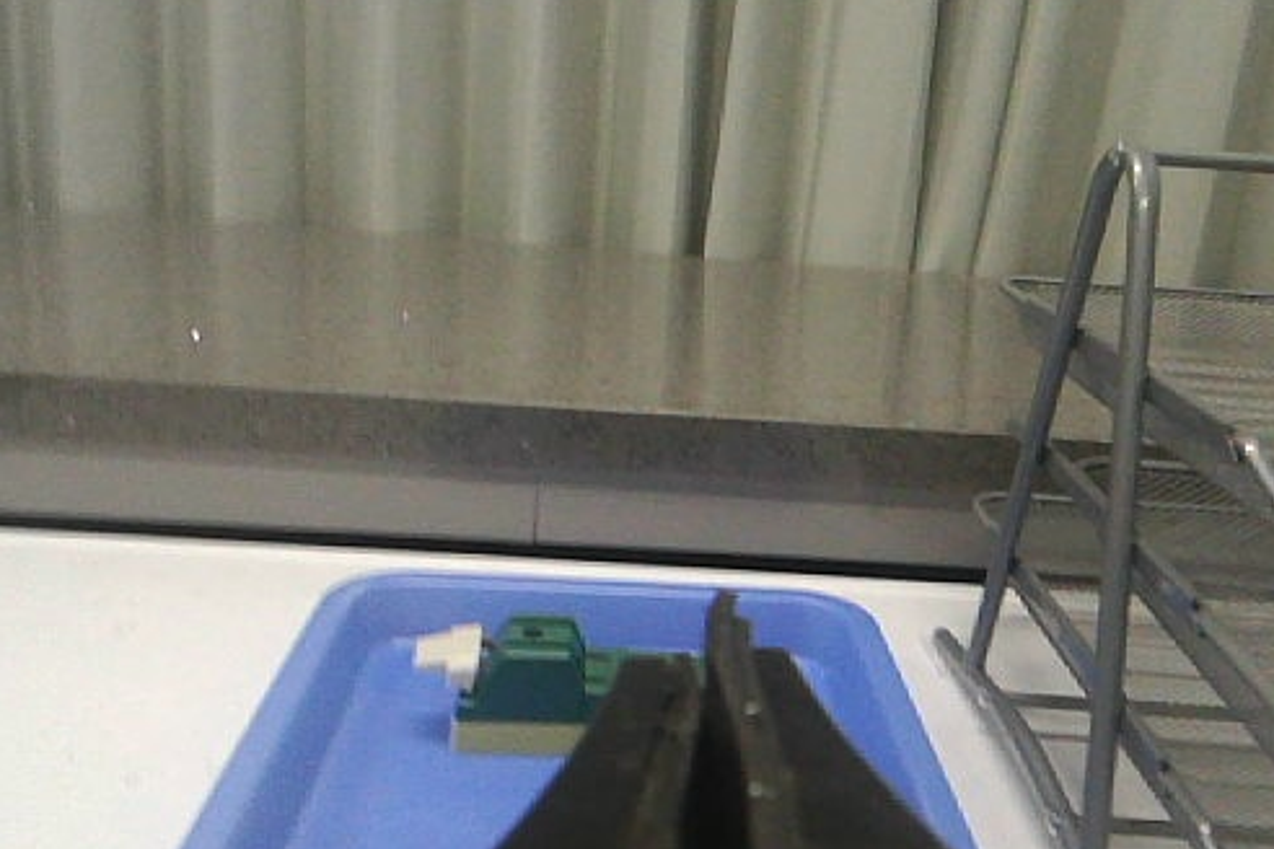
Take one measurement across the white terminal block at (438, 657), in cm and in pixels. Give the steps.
Actual span ≈ 2.7 cm
Edges: (415, 657), (480, 657)
Span in pixels = 480 − 415 = 65 px
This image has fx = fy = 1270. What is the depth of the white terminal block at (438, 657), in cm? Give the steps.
Distance = focal length × actual span / span in pixels = 1270 × 2.7 / 65 = 52.8 cm
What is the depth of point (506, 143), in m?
1.158
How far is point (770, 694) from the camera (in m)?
0.105
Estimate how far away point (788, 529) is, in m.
0.731
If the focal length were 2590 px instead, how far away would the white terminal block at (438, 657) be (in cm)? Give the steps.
Distance = focal length × actual span / span in pixels = 2590 × 2.7 / 65 = 107.6 cm
